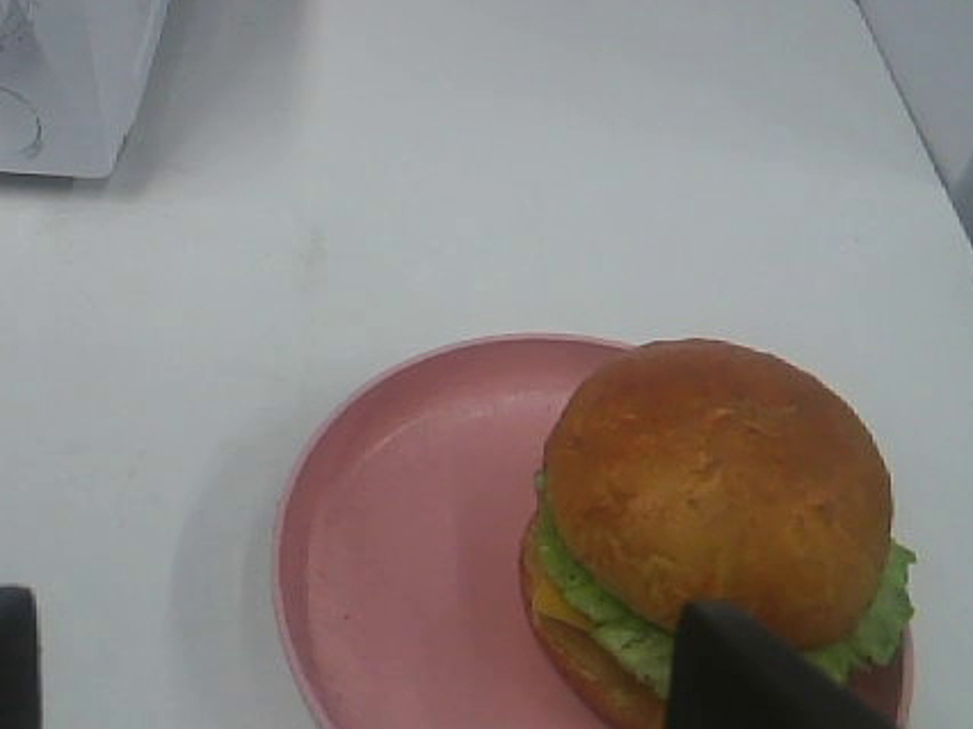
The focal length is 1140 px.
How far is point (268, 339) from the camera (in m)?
0.472
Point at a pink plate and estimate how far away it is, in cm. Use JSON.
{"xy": [403, 577], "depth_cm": 39.8}
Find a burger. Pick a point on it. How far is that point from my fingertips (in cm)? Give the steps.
Where the fingertips would meet: pixel (369, 673), depth ≈ 12.0 cm
Burger: pixel (711, 524), depth ≈ 31.5 cm
Ahead = object depth - fingertip depth = 31.5 - 12.0 = 19.5 cm
Right of the fingertips ≈ 9.4 cm
Down from the fingertips ≈ 0.9 cm
Straight-line distance = sqrt(ahead^2 + right^2 + down^2) = sqrt(19.5^2 + 9.4^2 + 0.9^2) = 21.7 cm
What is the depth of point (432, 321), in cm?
48.3
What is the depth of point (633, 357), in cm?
36.0
